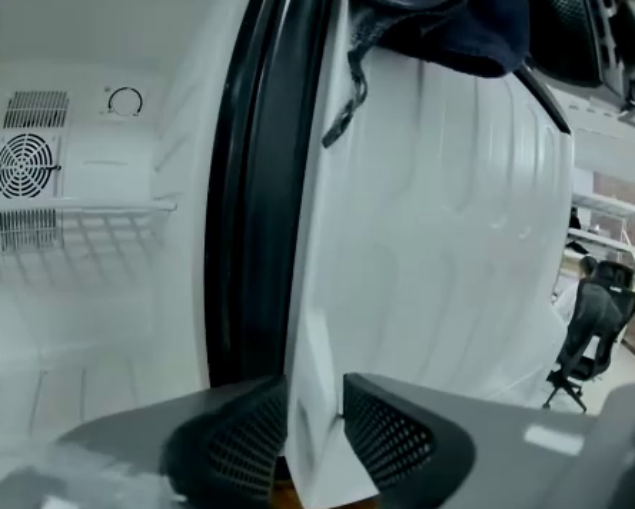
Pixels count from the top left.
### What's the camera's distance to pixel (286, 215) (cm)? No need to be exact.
10cm from the camera.

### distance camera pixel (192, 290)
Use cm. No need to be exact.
Estimated at 13cm.

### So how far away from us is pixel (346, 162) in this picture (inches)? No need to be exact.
4in, roughly.

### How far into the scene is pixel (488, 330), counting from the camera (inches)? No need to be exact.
The camera is 8in from pixel (488, 330).

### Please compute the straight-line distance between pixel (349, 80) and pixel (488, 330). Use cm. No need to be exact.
Estimated: 28cm.

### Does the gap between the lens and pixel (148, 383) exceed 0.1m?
yes

